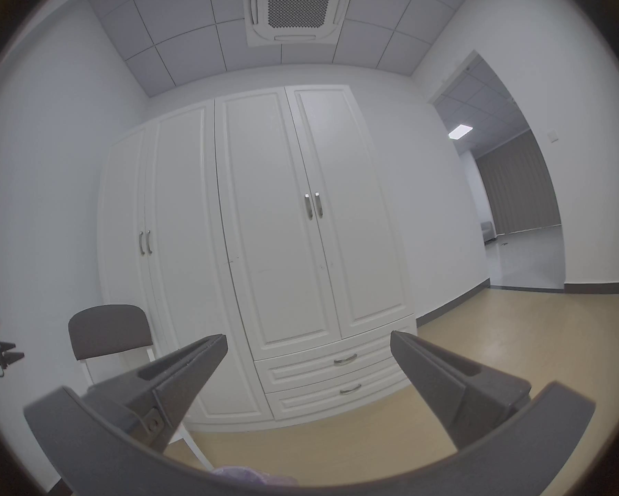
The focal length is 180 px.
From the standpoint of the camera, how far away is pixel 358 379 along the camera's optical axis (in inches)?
28.59

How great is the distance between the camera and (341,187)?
77.9 centimetres

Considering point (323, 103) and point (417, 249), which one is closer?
point (323, 103)

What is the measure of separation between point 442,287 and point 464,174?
135.5cm

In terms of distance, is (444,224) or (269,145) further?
(444,224)

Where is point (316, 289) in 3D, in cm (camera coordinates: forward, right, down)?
(73.5, 3.0, 17.5)

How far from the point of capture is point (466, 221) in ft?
5.08

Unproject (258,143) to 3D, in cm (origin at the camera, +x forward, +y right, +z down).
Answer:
(73.9, -23.5, -48.9)

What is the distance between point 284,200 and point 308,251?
0.789ft

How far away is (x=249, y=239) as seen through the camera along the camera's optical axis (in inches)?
27.89

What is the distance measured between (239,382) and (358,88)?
257.3cm

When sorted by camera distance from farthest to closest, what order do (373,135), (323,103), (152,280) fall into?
1. (373,135)
2. (323,103)
3. (152,280)

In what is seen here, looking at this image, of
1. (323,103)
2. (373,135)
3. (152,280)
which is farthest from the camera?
(373,135)

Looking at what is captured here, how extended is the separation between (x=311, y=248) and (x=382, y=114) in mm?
1698

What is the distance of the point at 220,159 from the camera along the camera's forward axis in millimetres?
709

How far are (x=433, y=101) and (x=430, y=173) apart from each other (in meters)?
1.26

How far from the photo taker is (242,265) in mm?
698

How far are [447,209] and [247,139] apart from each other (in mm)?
1858

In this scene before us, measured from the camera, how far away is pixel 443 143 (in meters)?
1.58

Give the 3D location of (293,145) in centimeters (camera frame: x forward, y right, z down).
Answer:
(76.0, -7.4, -47.8)

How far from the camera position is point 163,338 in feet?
2.02

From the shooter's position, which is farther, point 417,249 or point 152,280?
point 417,249

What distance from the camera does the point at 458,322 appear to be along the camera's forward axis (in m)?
1.19
